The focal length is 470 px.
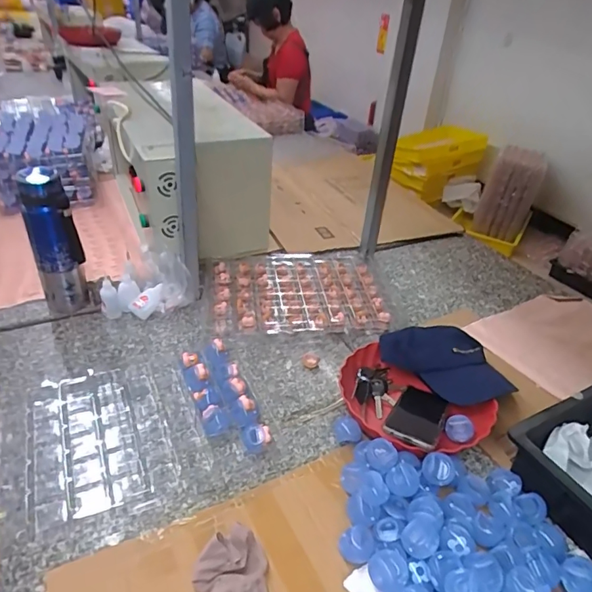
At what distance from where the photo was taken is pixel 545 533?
0.596 m

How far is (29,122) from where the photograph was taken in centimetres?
148.6

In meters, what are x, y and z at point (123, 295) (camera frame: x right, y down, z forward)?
(-0.349, -0.001, 0.950)

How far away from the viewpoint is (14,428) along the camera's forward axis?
28.08 inches

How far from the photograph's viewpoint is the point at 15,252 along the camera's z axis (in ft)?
3.883

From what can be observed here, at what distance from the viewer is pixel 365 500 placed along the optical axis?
1.984 feet

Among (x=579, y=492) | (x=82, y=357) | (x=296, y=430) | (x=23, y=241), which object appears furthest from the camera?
(x=23, y=241)

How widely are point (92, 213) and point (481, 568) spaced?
1.194 meters

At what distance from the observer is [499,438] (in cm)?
74.1

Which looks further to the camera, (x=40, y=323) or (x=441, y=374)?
(x=40, y=323)

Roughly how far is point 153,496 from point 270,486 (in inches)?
6.14

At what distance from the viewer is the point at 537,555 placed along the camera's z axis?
569 mm

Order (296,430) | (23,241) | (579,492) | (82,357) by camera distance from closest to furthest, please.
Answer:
(579,492)
(296,430)
(82,357)
(23,241)

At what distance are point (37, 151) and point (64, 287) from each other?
546 millimetres

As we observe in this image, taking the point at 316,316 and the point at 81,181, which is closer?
the point at 316,316

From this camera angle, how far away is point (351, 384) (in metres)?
0.790

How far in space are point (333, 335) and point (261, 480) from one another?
1.103ft

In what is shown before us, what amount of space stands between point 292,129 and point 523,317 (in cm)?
141.7

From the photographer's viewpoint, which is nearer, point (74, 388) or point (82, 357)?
point (74, 388)

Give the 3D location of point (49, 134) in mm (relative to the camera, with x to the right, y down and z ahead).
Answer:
(-725, -476, 1379)

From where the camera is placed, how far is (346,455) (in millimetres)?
692

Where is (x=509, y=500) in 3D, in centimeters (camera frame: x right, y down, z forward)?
(28.7, 27.5, 63.0)

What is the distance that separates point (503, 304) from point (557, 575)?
24.97 inches
